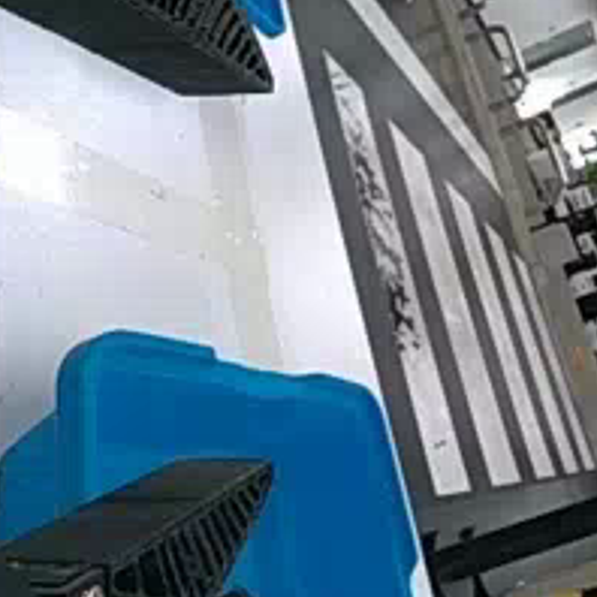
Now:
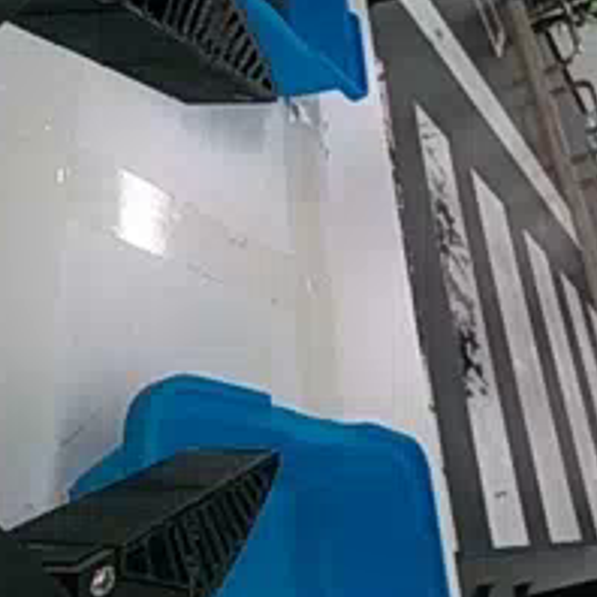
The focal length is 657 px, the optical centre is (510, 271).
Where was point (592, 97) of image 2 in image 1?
[506, 43]
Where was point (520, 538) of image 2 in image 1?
[461, 484]
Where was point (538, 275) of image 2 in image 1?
[462, 227]
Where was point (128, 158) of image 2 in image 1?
[28, 107]
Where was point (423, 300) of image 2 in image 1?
[352, 253]
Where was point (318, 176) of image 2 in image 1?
[237, 123]
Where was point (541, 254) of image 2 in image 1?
[464, 205]
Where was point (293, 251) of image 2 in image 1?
[219, 203]
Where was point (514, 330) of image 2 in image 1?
[442, 282]
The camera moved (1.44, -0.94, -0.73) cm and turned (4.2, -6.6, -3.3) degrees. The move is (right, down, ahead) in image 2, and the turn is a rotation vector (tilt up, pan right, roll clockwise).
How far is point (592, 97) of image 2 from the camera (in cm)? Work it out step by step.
In image 1: (506, 43)
Lens distortion: small
Without the rotation = (506, 43) rotated by (-4.2, 6.6, 3.3) degrees = (593, 97)
Shift in x = 593 - 592 = 1 px, too small to triangulate
Depth by eye ~ 832.2 cm
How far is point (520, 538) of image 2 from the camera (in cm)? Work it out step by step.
In image 1: (461, 484)
Lens distortion: small
Without the rotation = (461, 484) rotated by (-4.2, 6.6, 3.3) degrees = (523, 537)
Shift in x = 523 - 520 = 3 px, too small to triangulate
Depth by eye ~ 282.8 cm
